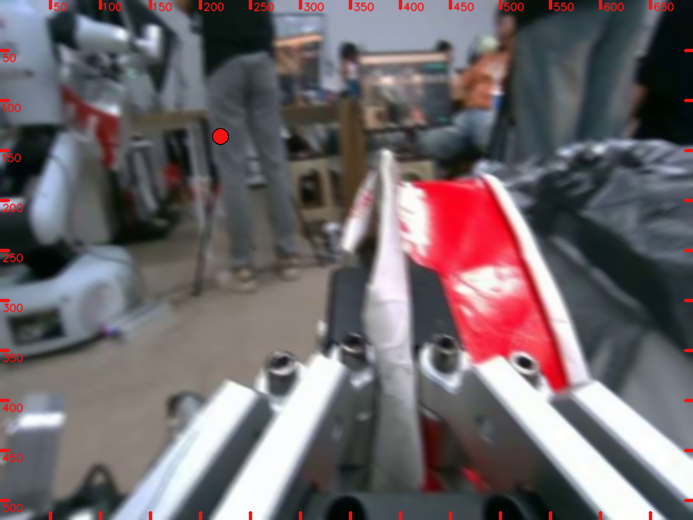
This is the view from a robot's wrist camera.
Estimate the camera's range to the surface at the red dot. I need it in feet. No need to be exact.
5
